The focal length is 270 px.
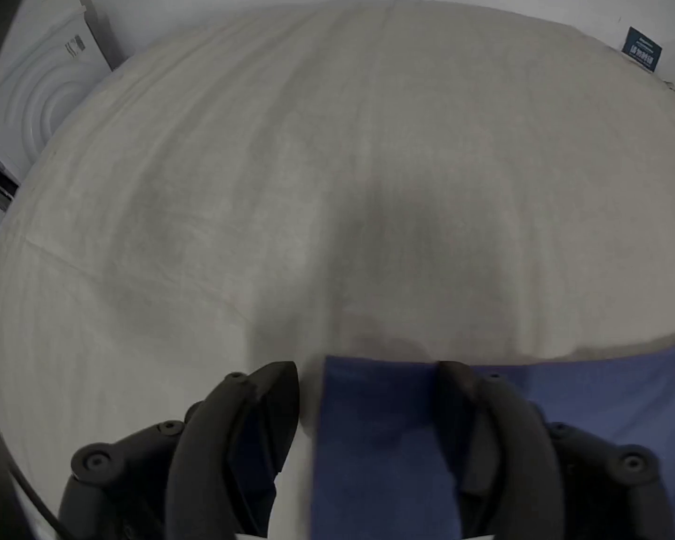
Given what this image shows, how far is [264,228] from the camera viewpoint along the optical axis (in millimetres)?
142

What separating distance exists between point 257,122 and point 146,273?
13.8cm

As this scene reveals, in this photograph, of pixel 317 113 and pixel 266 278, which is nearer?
pixel 266 278

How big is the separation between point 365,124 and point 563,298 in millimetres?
165

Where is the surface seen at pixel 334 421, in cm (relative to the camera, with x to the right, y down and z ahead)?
(-0.3, 6.7, 10.7)

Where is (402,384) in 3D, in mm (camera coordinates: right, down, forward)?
(27, 51, 109)

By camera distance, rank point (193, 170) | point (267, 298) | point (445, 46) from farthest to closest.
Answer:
point (445, 46)
point (193, 170)
point (267, 298)

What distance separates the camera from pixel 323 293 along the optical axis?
123mm

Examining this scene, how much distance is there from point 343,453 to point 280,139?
0.623 ft

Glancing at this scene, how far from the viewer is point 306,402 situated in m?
0.113

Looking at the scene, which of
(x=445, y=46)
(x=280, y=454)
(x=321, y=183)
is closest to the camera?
(x=280, y=454)

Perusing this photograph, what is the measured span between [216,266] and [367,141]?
0.391 feet

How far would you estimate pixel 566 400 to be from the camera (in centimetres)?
9.0

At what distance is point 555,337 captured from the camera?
9.7 centimetres

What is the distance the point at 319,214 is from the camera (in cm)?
14.0

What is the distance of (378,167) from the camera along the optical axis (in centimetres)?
14.8

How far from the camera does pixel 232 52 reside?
0.285 meters

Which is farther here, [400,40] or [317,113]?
[400,40]

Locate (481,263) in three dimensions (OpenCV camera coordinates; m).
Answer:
(0.070, -0.002, 0.117)

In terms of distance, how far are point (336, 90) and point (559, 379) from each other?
0.255 metres

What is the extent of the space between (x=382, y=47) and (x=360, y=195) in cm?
22.8

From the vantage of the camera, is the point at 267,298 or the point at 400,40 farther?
the point at 400,40

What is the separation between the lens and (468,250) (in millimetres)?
121
